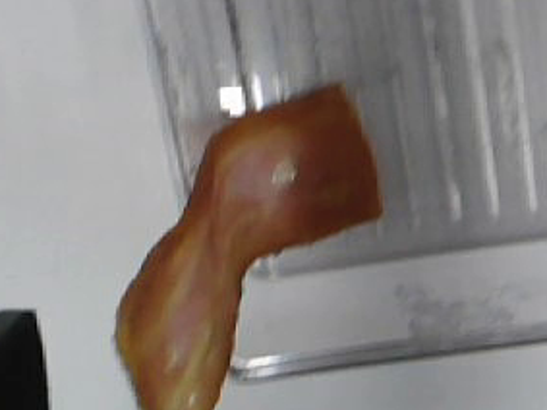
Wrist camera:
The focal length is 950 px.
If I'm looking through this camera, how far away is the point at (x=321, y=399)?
Around 30.2 centimeters
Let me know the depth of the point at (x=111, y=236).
Around 28.6 centimeters
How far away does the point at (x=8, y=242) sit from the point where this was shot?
Around 28.7 centimeters
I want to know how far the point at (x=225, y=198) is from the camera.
Around 26.2 centimeters
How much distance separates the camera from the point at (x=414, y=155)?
Around 27.7 centimeters
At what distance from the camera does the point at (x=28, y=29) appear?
Around 26.8 centimeters
